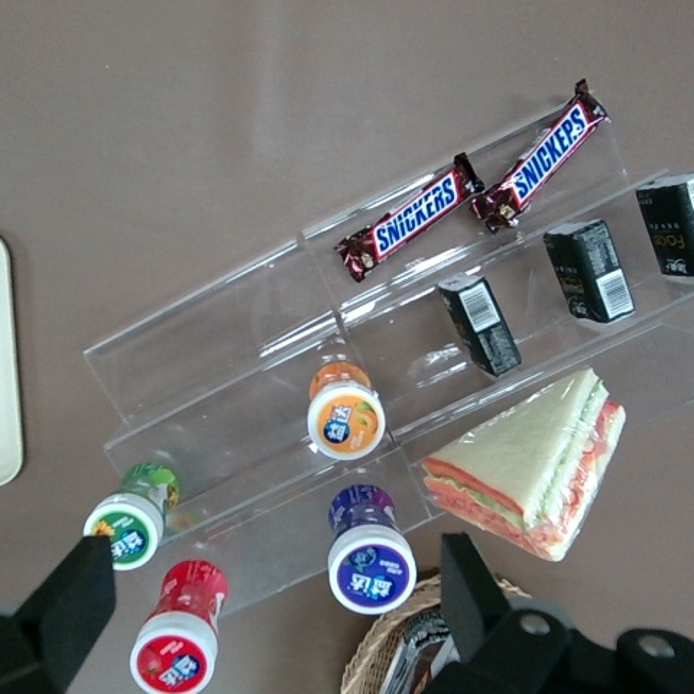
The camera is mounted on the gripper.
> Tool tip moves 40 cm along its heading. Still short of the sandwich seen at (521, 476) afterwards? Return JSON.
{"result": false}
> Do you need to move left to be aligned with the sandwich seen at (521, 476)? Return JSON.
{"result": false}
